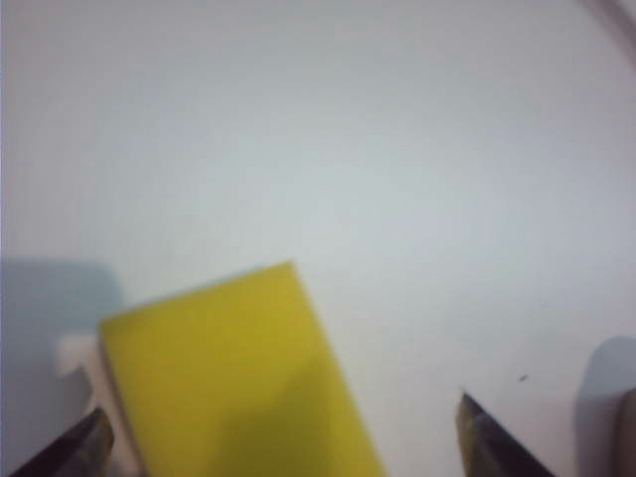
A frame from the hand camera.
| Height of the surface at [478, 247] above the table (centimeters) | 0.0 |
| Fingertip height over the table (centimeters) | 9.4 |
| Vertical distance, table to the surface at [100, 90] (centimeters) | 0.0 |
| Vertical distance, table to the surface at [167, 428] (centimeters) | 3.0 |
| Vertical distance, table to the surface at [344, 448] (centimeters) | 3.0 |
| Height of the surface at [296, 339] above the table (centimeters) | 3.0 |
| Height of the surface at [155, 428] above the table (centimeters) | 3.0 |
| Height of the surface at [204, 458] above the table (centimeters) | 3.0 |
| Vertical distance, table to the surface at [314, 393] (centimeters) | 3.0 |
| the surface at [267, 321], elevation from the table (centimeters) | 3.0 |
